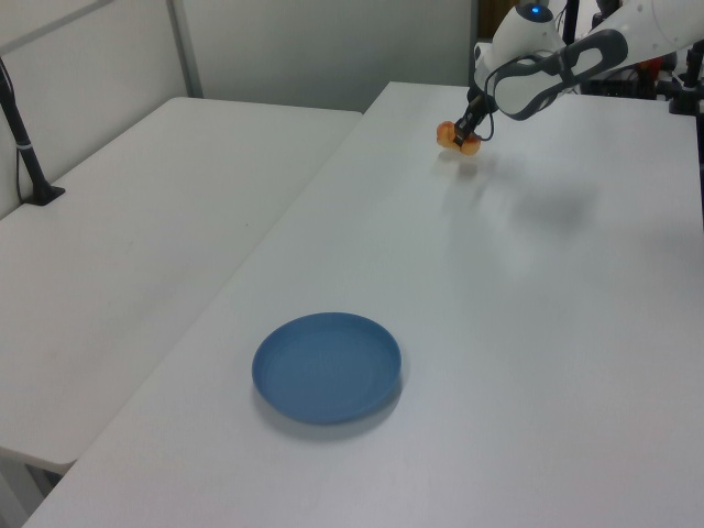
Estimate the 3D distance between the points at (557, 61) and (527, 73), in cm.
5.9
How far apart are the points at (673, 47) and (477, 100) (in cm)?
41.4
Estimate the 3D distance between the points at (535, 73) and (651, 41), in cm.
19.0
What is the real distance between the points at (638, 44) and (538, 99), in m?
0.184
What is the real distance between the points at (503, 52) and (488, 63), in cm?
4.7
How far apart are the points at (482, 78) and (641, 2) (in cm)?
35.6
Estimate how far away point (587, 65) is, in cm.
108.9
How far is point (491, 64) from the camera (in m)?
1.301
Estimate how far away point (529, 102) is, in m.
1.184
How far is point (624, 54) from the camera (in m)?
1.057
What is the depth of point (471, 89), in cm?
138.8
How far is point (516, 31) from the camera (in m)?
1.222
